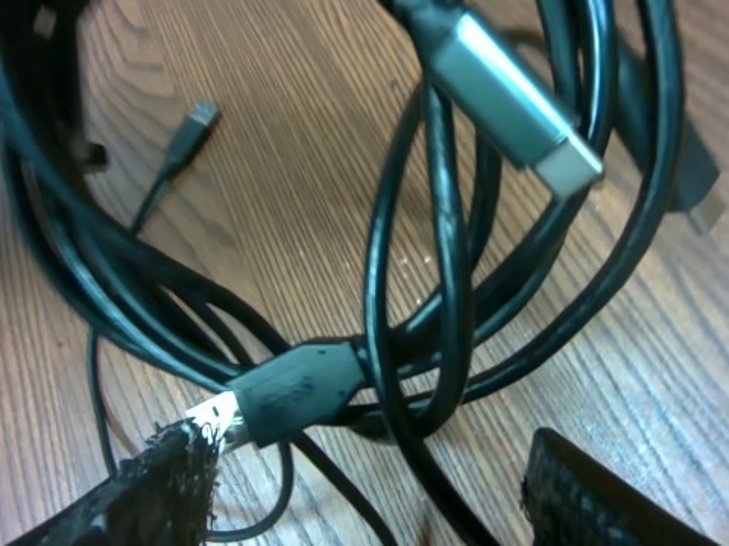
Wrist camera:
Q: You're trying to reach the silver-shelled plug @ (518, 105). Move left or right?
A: right
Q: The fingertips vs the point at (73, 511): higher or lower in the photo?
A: higher
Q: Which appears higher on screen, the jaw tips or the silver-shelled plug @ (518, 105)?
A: the silver-shelled plug @ (518, 105)
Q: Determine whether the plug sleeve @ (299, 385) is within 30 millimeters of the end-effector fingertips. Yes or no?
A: yes
